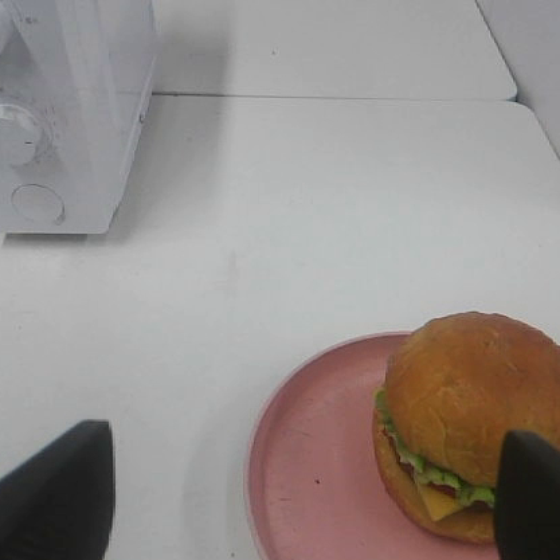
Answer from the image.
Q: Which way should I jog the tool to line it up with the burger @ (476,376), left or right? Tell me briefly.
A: Easy: right.
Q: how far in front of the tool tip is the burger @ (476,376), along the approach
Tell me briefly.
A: 0.184 m ahead.
